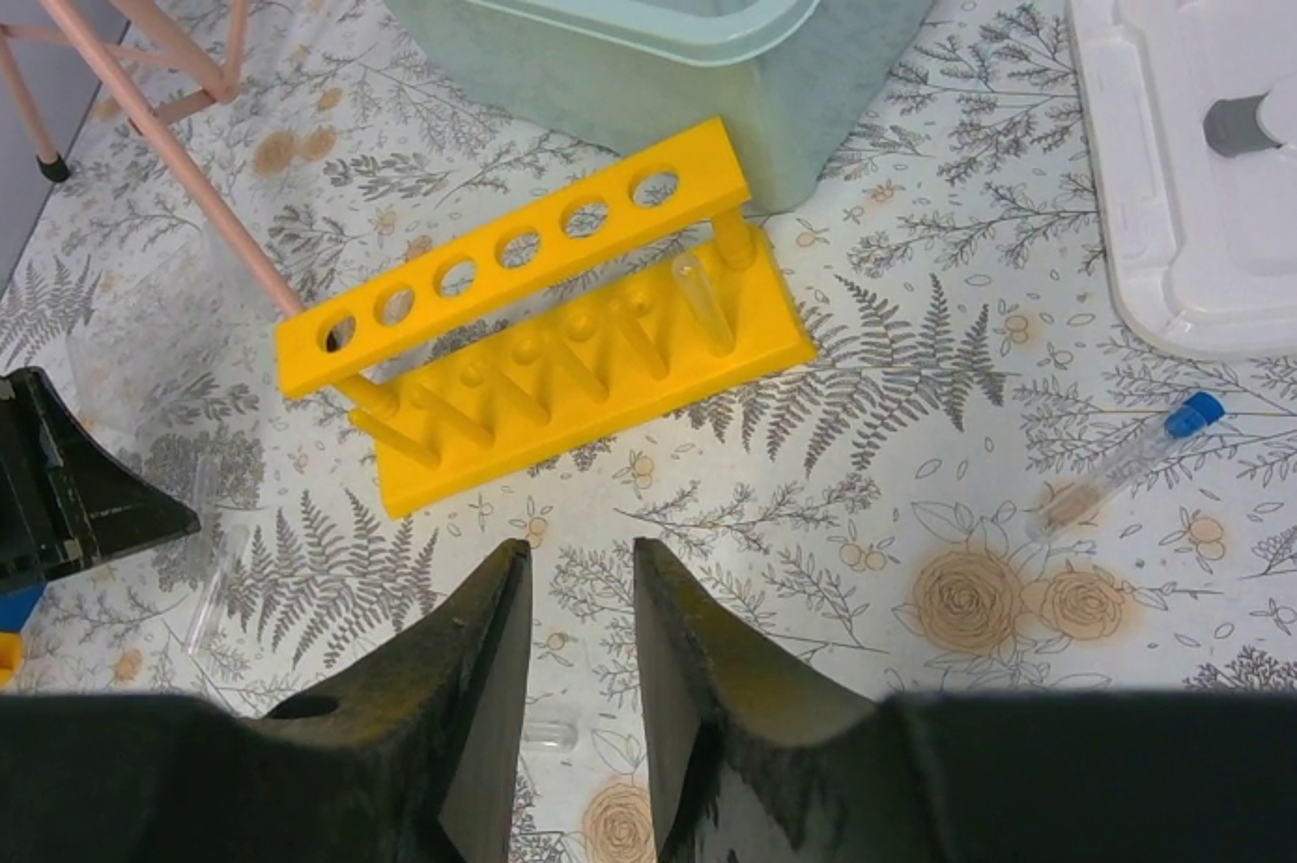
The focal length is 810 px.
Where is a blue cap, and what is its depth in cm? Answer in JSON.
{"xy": [1202, 410], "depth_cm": 30.7}
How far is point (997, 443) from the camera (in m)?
0.338
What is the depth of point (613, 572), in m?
0.383
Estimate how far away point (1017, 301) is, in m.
0.354
